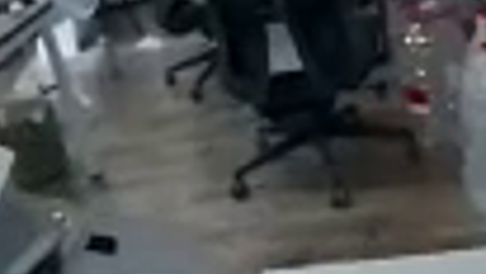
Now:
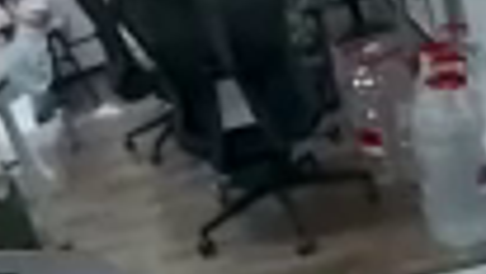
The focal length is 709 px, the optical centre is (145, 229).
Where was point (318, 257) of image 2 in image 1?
[351, 212]
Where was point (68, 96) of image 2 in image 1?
[111, 25]
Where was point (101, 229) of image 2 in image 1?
[135, 162]
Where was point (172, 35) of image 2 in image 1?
out of view
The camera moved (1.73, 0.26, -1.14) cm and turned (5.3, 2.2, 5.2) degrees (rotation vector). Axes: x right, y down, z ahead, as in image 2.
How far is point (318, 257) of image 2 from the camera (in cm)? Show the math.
In image 1: (351, 212)
Lens distortion: small
Without the rotation = (351, 212) rotated by (-5.3, -2.2, -5.2) degrees = (323, 260)
Shift in x = 323 - 318 = 5 px, too small to triangulate
Depth by eye ≈ 225.7 cm
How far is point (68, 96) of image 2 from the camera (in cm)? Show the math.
In image 1: (111, 25)
Lens distortion: small
Without the rotation = (111, 25) rotated by (-5.3, -2.2, -5.2) degrees = (70, 99)
Shift in y = 99 - 96 = 3 px, too small to triangulate
Depth by eye ≈ 502.9 cm
